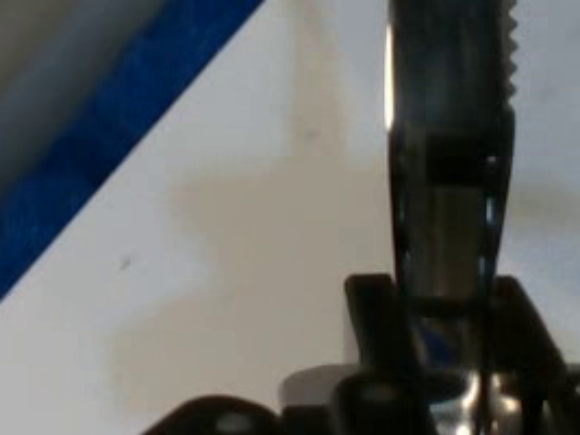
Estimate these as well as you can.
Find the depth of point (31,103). 68.0 cm
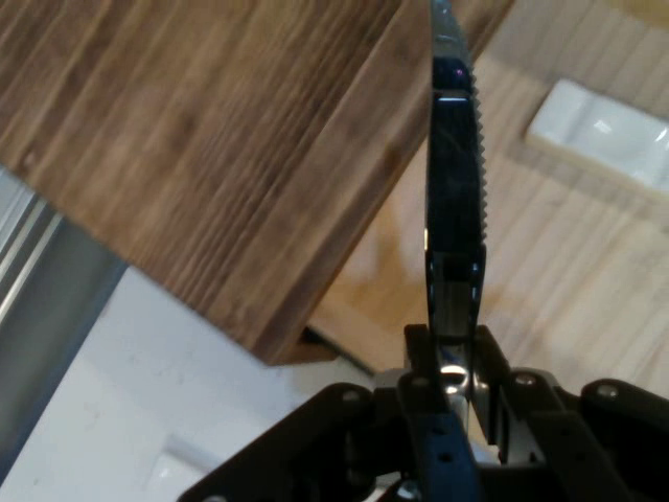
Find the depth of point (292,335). 34.9 cm
